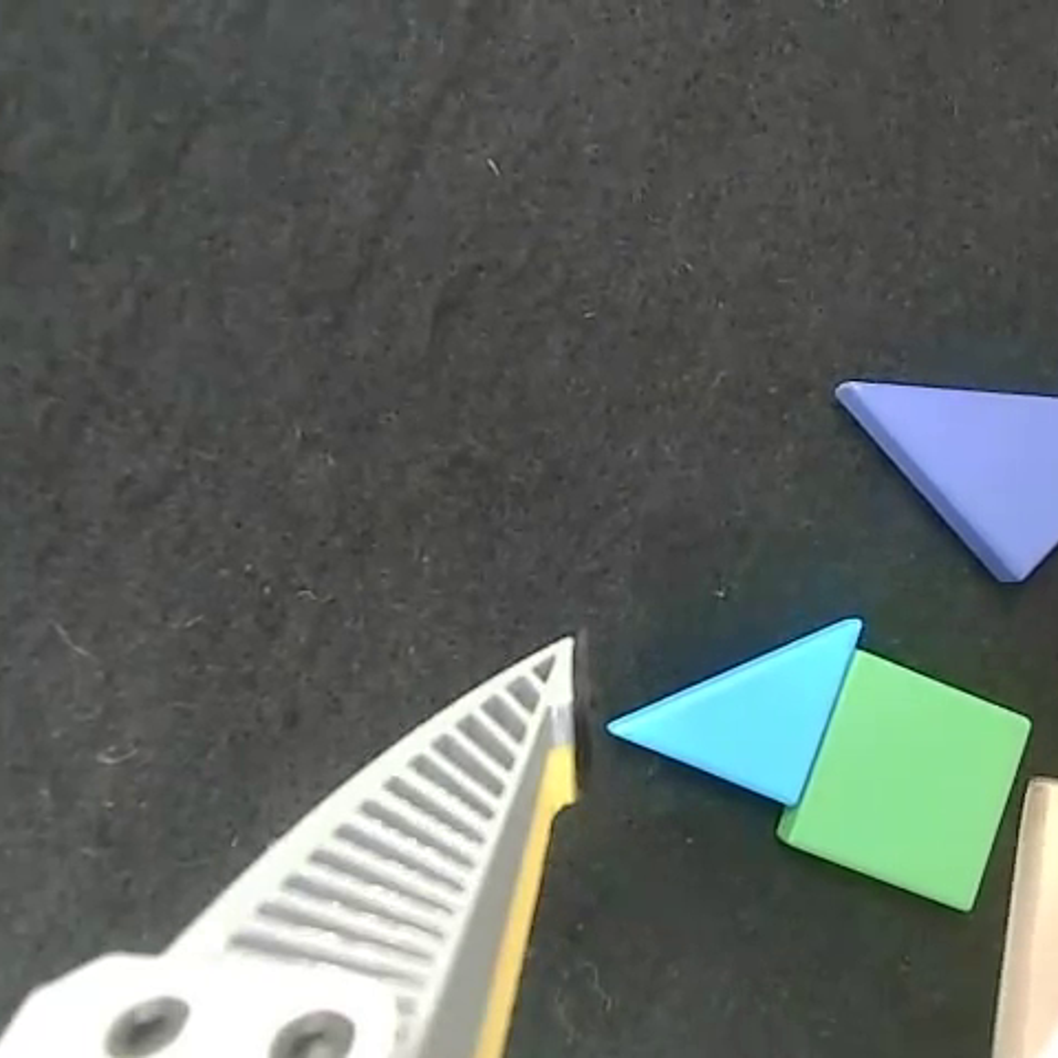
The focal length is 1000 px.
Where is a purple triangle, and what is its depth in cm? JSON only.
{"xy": [1019, 461], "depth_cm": 17.9}
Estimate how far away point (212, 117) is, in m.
0.168
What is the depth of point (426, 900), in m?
0.086
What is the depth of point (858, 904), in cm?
17.5
